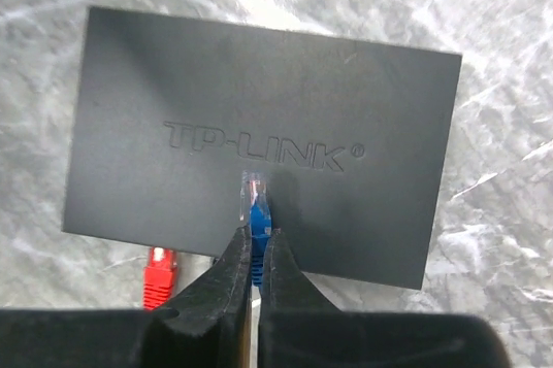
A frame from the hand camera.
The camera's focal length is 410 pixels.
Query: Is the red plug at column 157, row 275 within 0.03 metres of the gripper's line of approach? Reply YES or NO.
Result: NO
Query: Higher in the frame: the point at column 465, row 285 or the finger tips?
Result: the finger tips
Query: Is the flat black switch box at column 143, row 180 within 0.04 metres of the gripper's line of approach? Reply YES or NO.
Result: NO
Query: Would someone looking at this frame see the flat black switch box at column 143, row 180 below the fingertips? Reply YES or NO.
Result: NO
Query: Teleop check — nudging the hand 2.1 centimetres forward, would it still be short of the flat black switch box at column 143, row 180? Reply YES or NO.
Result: YES
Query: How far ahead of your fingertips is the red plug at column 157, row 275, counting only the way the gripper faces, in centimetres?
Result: ~0.6 centimetres
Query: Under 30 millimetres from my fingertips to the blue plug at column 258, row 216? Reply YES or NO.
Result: YES
